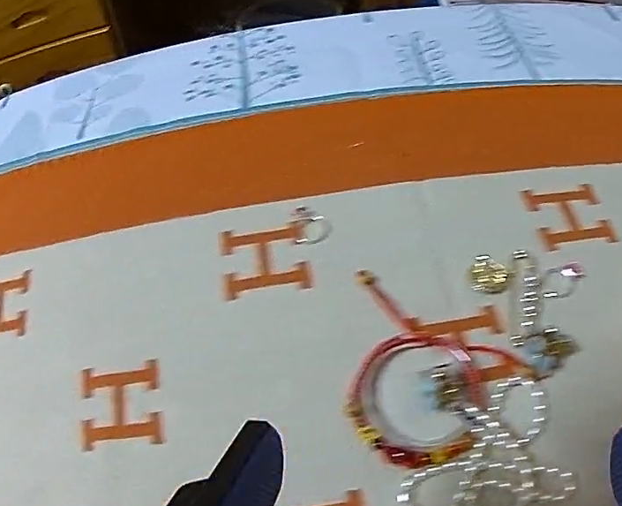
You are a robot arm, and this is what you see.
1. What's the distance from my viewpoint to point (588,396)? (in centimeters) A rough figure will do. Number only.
23
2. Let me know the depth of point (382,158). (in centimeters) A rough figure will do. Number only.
32
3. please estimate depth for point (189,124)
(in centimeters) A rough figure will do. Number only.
36
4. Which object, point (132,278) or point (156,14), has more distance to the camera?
point (156,14)
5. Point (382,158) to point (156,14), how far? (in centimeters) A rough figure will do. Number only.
103
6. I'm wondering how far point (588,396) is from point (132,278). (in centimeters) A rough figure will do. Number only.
25
